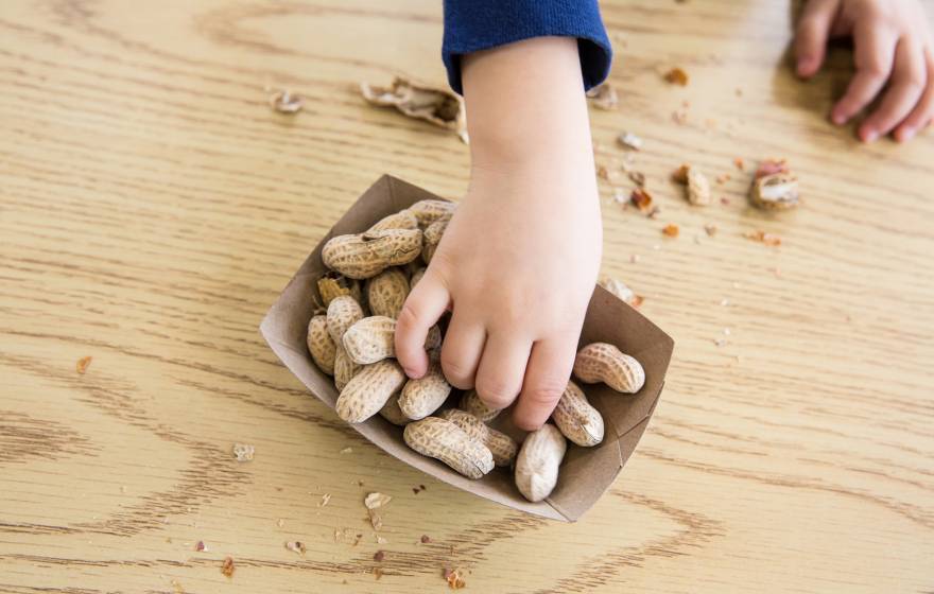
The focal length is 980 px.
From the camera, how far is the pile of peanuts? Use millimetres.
Around 376 millimeters.
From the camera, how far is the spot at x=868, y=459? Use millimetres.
Around 427 millimeters.
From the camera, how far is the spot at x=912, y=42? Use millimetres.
Around 518 millimeters.
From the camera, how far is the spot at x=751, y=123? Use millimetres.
Around 507 millimeters.
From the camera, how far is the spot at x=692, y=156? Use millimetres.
Around 491 millimeters.
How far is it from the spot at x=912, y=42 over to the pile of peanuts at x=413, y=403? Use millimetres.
Around 342 millimeters.
